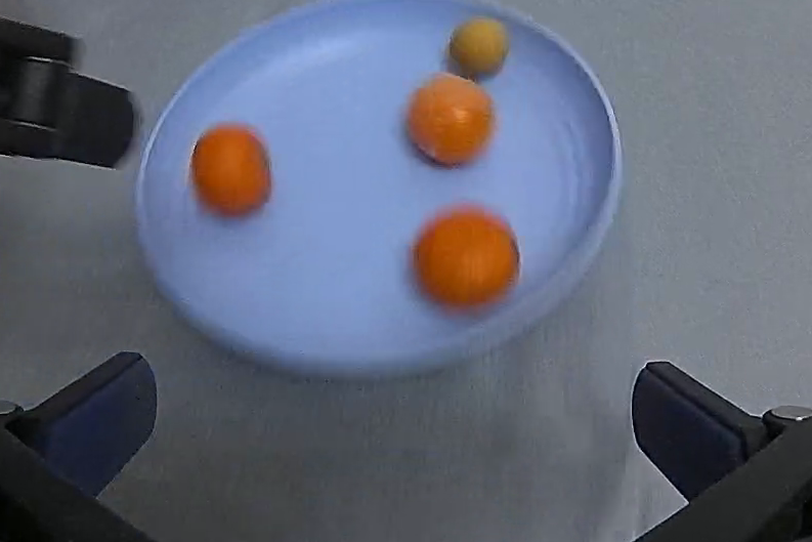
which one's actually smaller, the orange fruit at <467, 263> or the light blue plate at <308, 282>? the orange fruit
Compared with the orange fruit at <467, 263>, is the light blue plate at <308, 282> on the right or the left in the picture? left
